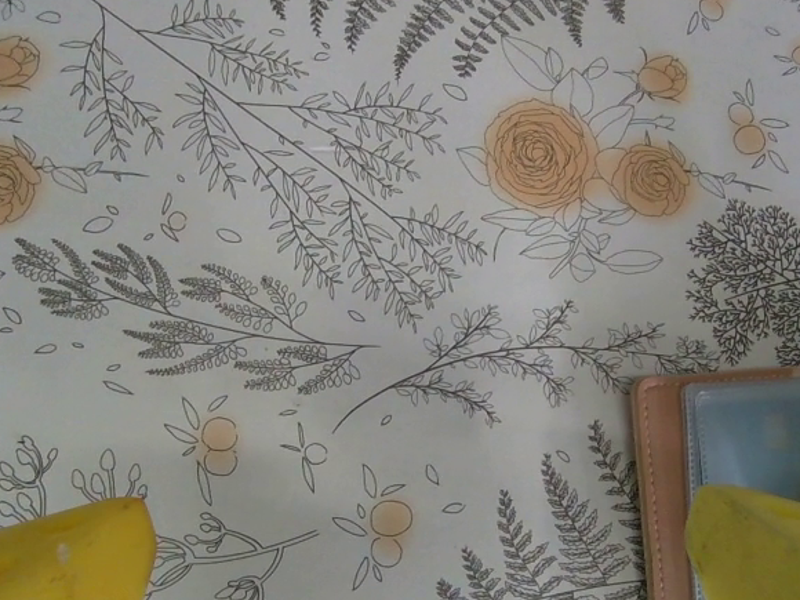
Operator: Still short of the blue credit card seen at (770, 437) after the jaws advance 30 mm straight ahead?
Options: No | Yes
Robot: Yes
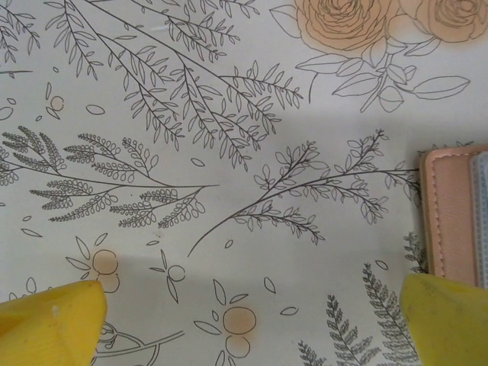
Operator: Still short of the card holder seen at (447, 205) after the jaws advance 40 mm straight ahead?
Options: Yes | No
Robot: No
